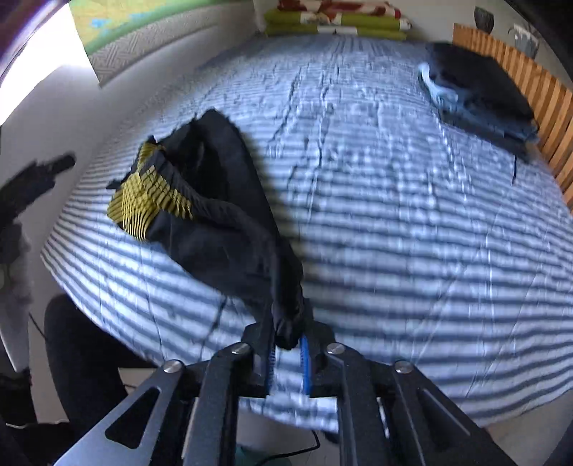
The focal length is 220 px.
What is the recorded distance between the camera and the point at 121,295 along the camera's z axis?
24.4cm

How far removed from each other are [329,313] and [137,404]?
0.581ft

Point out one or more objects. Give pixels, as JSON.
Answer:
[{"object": "pants", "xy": [211, 219]}]

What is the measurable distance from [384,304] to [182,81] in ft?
3.362

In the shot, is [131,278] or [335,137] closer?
[131,278]

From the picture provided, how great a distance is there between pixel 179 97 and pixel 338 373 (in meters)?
0.804

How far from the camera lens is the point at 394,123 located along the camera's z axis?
306 millimetres

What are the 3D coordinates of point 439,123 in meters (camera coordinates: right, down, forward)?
(0.287, -0.237, 0.297)

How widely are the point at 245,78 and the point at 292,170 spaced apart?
469mm

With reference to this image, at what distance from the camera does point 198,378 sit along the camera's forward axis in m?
0.065

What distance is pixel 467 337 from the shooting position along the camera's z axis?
157mm

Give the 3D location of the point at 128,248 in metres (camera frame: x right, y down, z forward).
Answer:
(-0.245, -0.001, 0.278)

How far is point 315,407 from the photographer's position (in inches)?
6.25

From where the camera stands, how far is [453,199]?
0.228 meters

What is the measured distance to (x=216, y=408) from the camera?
0.047 m

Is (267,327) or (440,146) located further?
(440,146)

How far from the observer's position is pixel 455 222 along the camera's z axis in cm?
21.4

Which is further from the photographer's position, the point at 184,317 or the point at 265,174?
the point at 265,174
